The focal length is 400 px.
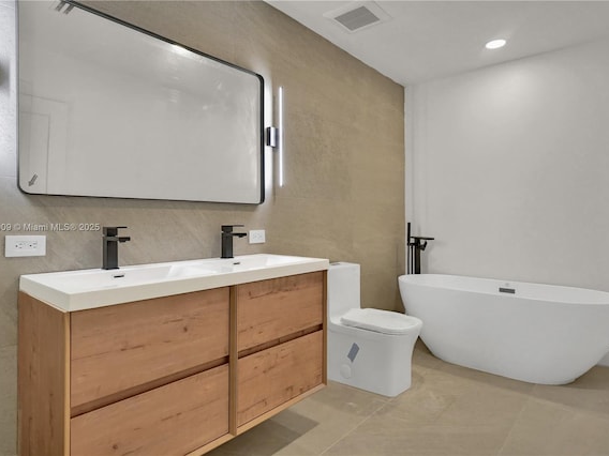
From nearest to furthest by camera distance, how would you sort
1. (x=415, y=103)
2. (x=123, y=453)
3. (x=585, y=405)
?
(x=123, y=453)
(x=585, y=405)
(x=415, y=103)

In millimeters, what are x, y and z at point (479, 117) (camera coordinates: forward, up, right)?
(3703, 1023, 1618)

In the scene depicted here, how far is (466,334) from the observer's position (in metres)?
2.93

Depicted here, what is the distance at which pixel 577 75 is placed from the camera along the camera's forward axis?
10.5 feet

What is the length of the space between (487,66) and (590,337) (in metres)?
2.44

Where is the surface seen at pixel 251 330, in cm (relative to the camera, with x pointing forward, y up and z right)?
(178, -45, -23)

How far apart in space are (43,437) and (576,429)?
2.49m

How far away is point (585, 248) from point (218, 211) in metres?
2.85

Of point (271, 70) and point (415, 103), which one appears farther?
point (415, 103)

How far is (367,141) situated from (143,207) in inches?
87.3

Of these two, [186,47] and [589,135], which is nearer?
[186,47]

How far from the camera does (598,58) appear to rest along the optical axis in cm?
311

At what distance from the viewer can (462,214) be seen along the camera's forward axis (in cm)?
381

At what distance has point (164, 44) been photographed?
2078 millimetres

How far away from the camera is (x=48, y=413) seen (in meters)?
1.35

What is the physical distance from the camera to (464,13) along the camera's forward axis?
2739 mm

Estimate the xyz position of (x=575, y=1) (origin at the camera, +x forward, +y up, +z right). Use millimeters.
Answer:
(2595, 1467, 1752)

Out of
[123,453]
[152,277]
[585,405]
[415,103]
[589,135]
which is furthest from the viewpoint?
[415,103]

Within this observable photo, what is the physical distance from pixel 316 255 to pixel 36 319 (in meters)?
1.92

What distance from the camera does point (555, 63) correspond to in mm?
3295

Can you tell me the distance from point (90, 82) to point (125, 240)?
73 centimetres

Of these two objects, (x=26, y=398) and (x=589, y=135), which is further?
(x=589, y=135)

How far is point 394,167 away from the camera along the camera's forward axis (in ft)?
13.1
